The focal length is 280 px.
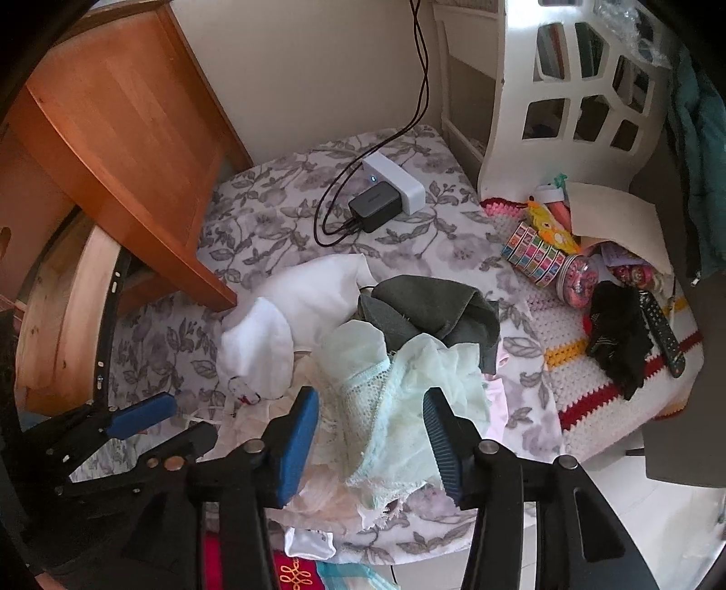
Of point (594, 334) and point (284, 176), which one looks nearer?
point (594, 334)

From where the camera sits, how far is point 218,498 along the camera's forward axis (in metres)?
0.060

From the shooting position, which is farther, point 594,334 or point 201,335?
point 201,335

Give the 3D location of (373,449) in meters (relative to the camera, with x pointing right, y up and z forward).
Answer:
(0.003, -0.066, 0.130)

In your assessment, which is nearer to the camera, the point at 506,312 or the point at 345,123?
the point at 506,312

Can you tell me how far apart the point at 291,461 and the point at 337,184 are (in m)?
0.439

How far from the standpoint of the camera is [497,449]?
3.06 inches

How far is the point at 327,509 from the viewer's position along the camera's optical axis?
6.60 inches

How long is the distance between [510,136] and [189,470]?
1.346ft

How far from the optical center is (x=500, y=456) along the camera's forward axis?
7.4 cm

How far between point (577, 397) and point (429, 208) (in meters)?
0.324

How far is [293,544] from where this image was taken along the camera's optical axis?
195 mm

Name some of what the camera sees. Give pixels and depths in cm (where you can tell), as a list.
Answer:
- dark olive cloth (431, 308): 23.2 cm
- grey floral bedsheet (281, 226): 41.0 cm
- pale mint-green lace underwear (399, 399)

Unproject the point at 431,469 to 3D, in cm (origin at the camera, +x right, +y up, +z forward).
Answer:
(3.7, -8.7, 14.2)

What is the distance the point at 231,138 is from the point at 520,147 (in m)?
0.527

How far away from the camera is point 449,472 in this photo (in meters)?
0.077

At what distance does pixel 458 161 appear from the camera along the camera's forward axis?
438 mm

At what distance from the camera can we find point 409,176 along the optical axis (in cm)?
34.6
